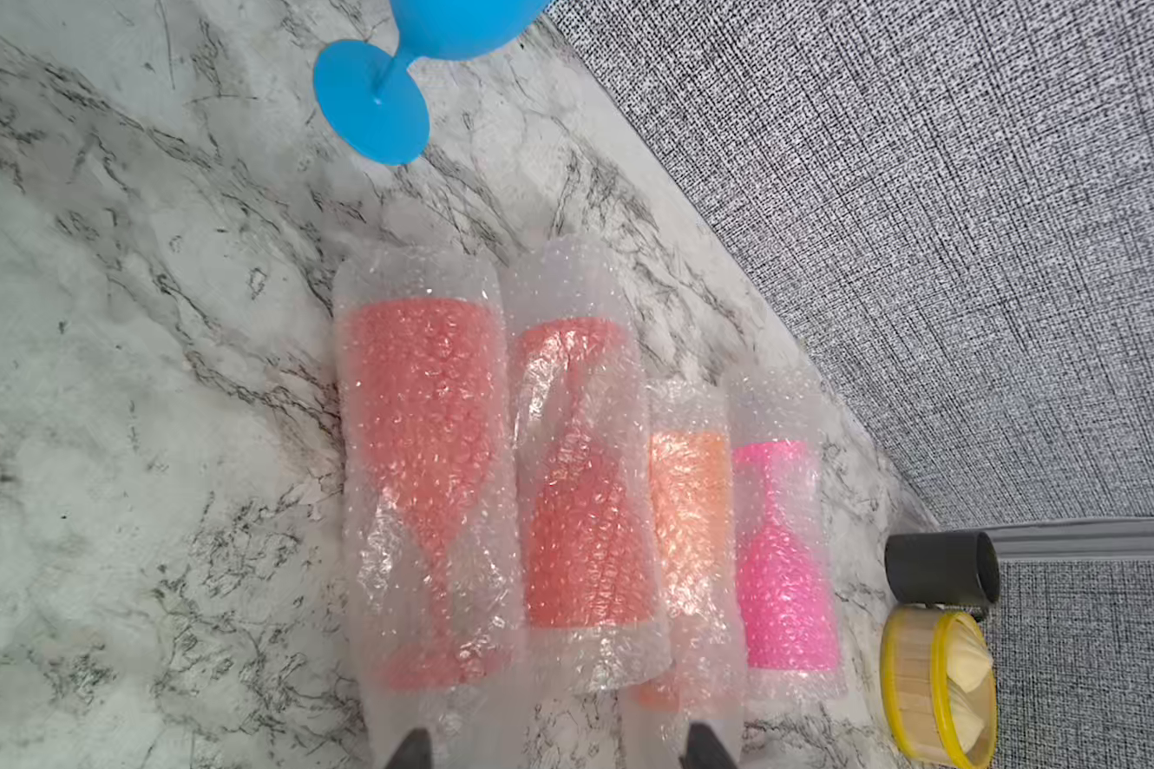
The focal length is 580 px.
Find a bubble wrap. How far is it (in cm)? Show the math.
Position in the image: (434, 603)
Opposite edges: (344, 513), (513, 501)
Span in the image = sqrt((513 - 344)**2 + (513 - 501)**2) = 169 px
Actual span ~ 7.9 cm
Depth = focal length * actual span / span in the image = 580 * 7.9 / 169 = 27.1 cm
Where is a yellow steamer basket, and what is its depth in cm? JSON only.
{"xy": [920, 628], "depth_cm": 65.1}
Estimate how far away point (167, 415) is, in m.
0.271
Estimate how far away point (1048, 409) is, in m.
0.674
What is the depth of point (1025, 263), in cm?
56.1
